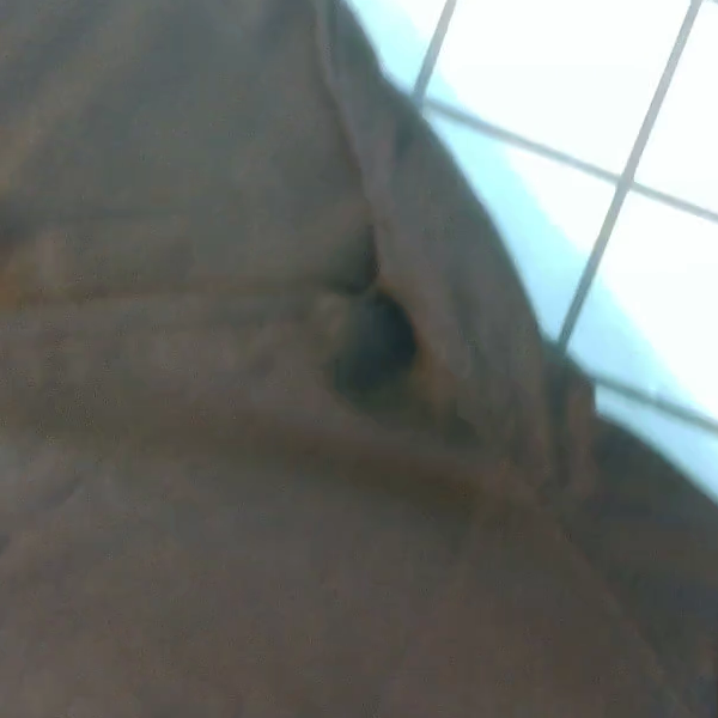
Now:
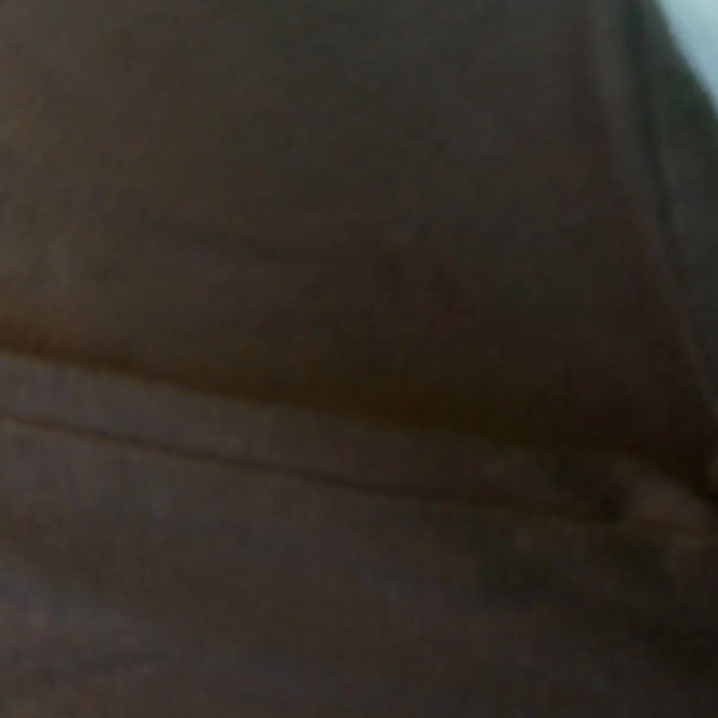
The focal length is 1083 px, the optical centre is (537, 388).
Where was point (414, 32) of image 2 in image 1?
out of view
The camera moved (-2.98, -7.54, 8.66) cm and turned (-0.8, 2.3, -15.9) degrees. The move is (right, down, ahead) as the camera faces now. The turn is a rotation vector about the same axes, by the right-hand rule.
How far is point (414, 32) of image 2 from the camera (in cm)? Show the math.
Same point in image 1: out of view, so can't triangulate
Depth ≈ 13.8 cm
